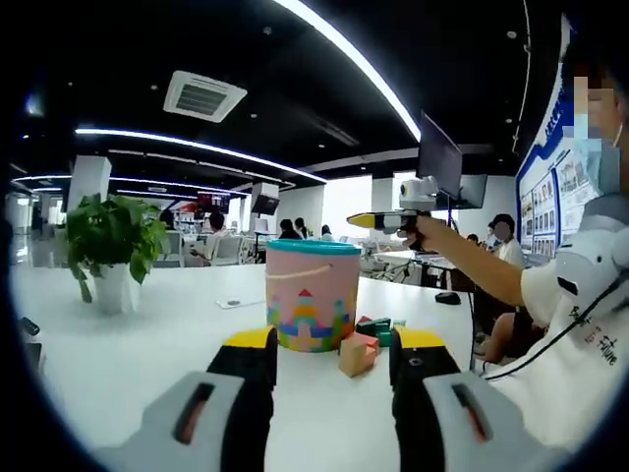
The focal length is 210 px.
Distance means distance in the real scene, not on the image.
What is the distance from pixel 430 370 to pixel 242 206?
6568 millimetres

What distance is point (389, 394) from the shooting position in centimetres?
22.7

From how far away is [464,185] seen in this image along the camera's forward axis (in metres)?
1.57

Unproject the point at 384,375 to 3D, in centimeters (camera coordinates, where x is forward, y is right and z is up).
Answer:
(27.9, 9.3, -22.6)

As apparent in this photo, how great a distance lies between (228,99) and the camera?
6.071ft

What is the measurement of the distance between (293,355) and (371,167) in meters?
5.27

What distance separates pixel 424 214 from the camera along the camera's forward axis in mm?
398

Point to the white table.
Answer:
[147, 364]

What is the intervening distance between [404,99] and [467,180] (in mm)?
1553

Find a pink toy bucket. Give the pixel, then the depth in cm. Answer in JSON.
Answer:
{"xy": [313, 300], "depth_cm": 34.5}

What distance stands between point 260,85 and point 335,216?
416.7 cm

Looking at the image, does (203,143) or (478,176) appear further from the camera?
(203,143)

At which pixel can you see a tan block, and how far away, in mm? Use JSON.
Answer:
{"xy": [356, 355], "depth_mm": 276}

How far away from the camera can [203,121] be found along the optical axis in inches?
105.78

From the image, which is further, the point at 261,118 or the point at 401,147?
the point at 401,147

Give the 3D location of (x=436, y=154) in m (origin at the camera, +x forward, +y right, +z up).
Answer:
(0.943, 0.587, 0.455)

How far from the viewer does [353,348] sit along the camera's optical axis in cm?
27.4

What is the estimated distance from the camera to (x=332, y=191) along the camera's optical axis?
5.93m

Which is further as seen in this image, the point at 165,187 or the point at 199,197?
the point at 165,187

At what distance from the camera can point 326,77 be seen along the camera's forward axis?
198.7 centimetres
